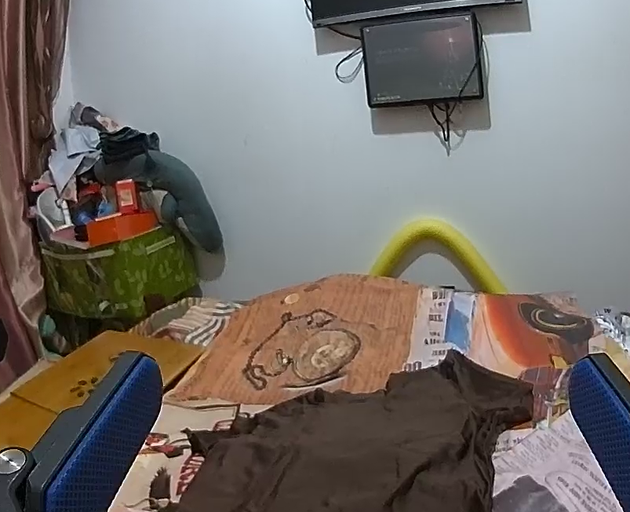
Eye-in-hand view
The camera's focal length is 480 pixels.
- Estimate the distance from the camera to pixel (x=123, y=4). I need it in feet.
- 6 feet
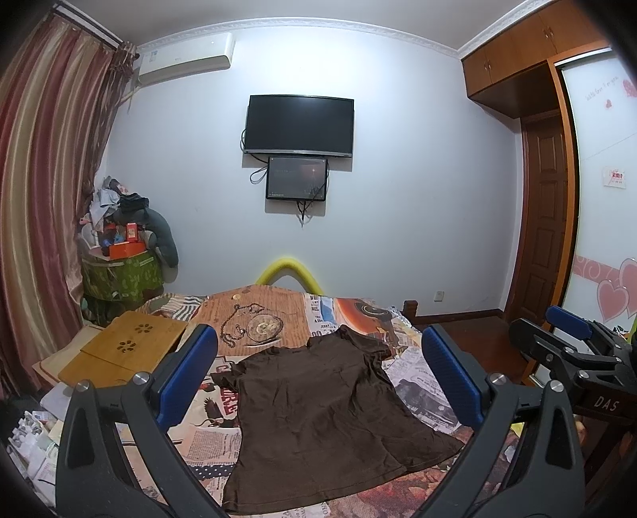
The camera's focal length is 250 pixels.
- Estimate the distance from the camera to pixel (x=406, y=356). I need it in feet.
- 2 feet
